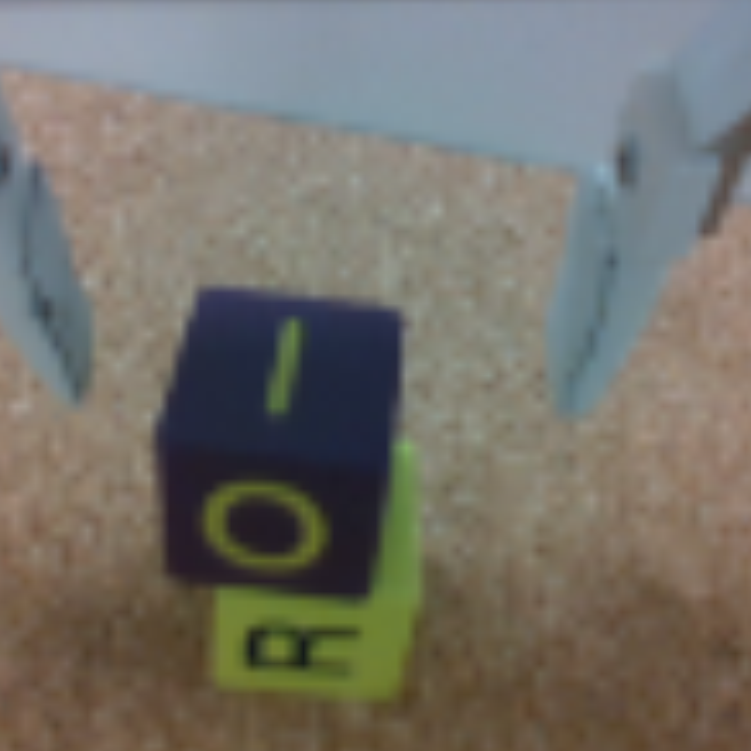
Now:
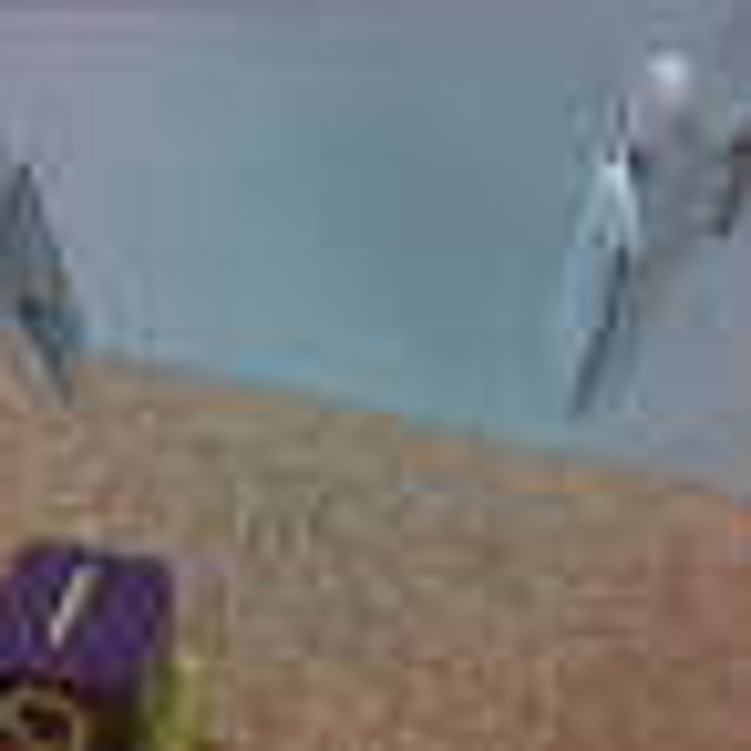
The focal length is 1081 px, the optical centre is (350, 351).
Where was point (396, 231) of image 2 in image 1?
out of view
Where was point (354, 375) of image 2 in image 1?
[485, 118]
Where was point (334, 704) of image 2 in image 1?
[545, 496]
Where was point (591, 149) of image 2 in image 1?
out of view
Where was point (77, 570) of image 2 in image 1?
[281, 323]
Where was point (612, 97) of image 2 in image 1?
out of view
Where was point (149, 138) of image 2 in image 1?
out of view
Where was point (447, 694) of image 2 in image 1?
[677, 478]
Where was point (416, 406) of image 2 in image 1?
[562, 152]
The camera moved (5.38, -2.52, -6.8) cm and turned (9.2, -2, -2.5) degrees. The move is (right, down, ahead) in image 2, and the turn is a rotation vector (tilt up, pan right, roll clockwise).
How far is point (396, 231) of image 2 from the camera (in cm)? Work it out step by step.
In image 1: out of view, so can't triangulate
Depth by eye: about 39.0 cm
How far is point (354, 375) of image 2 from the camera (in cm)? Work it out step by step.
In image 1: (485, 118)
Lens distortion: small
Without the rotation = (485, 118) rotated by (-9.2, 2, 2.5) degrees = (527, 301)
Shift in x = 527 - 354 = 173 px
Pixels from centre = 527 - 350 = 177 px
Depth = (focal length * move right - pixels from centre * move ahead) / shift = (1081 * 5.38 - 177 * (-6.8)) / 173 = (5815.78 - (-1203.6)) / 173 = 7019.38 / 173 = 40.6 cm
